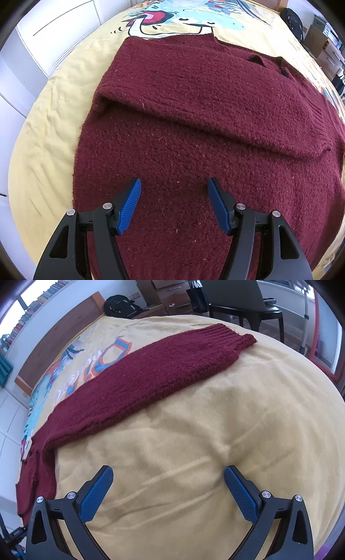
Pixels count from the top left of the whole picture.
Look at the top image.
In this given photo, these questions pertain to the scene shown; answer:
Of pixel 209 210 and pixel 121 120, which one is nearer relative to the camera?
pixel 209 210

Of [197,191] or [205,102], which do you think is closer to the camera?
[197,191]

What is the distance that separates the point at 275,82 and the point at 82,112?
0.989 ft

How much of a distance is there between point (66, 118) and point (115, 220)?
19.8 cm

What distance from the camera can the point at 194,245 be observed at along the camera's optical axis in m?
0.10

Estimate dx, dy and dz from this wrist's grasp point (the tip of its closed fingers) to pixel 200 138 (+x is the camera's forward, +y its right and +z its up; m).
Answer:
(0.000, 0.028, 0.042)

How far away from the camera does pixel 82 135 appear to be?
13.4 cm

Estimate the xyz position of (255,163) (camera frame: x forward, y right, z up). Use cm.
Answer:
(11.9, 8.6, -2.0)

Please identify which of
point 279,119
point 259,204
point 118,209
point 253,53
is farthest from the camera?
point 253,53

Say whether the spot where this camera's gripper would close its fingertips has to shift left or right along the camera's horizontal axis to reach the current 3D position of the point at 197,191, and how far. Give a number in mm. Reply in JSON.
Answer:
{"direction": "right", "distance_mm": 22}

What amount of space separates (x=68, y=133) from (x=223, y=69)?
0.24m

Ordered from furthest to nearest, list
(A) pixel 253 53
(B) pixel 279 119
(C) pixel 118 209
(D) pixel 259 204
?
(A) pixel 253 53
(B) pixel 279 119
(D) pixel 259 204
(C) pixel 118 209

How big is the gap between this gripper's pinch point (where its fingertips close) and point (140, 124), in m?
0.07

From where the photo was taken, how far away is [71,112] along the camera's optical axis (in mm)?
169

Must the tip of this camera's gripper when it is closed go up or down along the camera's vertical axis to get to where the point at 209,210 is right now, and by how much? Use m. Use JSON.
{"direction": "down", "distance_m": 0.026}

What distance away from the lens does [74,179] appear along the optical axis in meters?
0.12

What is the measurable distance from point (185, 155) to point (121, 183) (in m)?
0.07

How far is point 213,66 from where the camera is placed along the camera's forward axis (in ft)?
0.51

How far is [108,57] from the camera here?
0.697ft

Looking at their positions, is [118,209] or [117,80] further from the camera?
[117,80]

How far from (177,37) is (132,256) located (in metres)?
0.34

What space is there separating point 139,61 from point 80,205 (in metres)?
0.20

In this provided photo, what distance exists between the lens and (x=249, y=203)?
10.8 cm

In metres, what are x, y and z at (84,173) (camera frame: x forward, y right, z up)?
(0.119, -0.098, -0.031)

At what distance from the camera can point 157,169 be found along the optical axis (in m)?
0.12

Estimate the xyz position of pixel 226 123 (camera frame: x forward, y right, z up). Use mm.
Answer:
(124, 53, 22)

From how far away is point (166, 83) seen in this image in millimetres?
146
